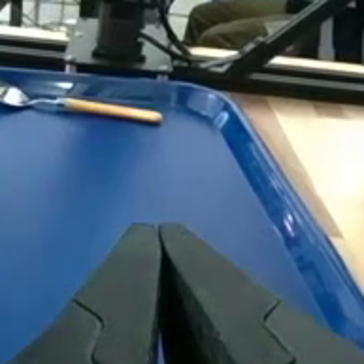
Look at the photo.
[INFO] closest between the point at <243, 287> and the tray at <67, 236>: point at <243, 287>
[INFO] range the tray at <67, 236> to the point at <243, 287> (cm): 34
[INFO] the point at <255, 221> compared to the point at <208, 266>, nearer: point at <208, 266>
[INFO] less depth (the point at <118, 206> vs the point at <342, 187>): point at <118, 206>
[INFO] the point at <197, 361> distance to camera (cm): 8
